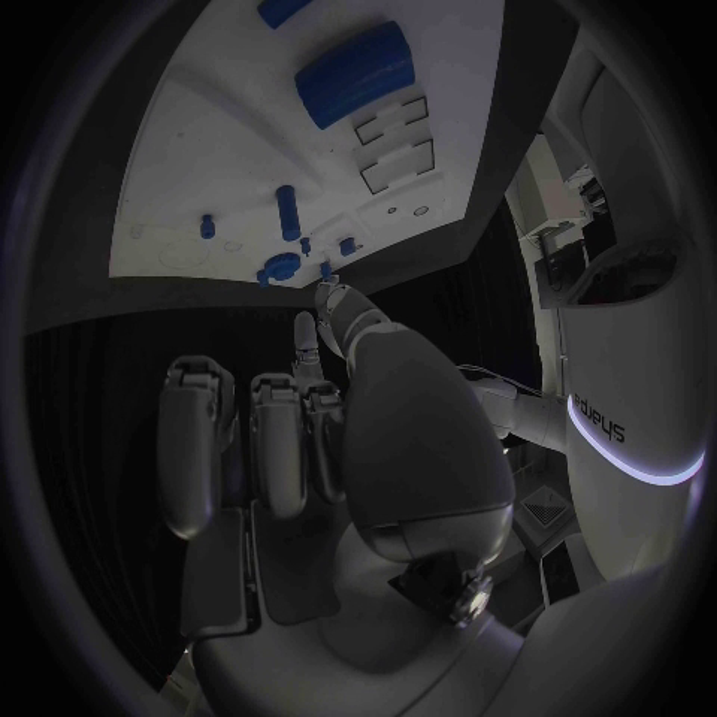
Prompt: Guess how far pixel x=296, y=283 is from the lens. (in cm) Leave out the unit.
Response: 45.8

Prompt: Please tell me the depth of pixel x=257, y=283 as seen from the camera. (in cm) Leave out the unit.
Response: 37.4

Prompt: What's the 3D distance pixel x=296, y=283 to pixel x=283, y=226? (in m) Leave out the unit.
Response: 0.320

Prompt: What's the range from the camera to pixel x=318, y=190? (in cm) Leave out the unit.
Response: 16.9

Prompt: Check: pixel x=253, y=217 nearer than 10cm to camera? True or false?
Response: false

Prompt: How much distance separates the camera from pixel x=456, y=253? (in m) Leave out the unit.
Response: 0.536

